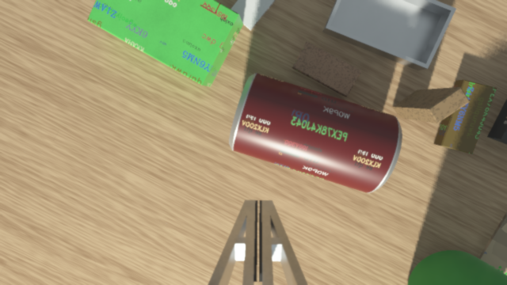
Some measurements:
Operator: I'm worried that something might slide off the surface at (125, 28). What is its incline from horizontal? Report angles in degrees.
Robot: 0
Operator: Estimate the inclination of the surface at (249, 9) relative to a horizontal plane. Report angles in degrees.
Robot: 0
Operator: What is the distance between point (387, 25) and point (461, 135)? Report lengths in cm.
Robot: 11.3
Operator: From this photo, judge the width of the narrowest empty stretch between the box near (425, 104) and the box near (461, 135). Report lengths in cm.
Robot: 2.0
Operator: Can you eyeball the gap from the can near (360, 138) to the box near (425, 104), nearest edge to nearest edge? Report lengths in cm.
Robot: 1.2
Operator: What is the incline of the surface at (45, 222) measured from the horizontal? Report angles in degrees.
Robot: 0
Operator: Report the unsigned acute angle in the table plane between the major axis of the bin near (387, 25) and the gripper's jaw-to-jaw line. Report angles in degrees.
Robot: 22
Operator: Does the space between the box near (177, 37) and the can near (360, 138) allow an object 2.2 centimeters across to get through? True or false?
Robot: True.
